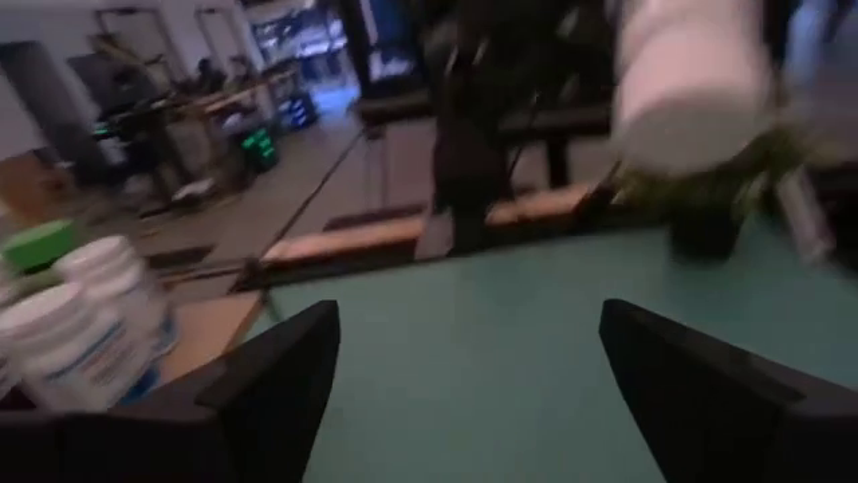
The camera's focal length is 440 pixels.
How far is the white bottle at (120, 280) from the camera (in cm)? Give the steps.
Physical size ≈ 8.1 cm
Opposite edges: (82, 247), (176, 328)
Apparent size = √((176 - 82)² + (328 - 247)²) = 124 px
Depth = focal length × physical size / apparent size = 440 × 8.1 / 124 = 28.7 cm
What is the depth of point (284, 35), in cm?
470.6
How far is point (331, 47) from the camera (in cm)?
483.2
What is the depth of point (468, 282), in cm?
55.5
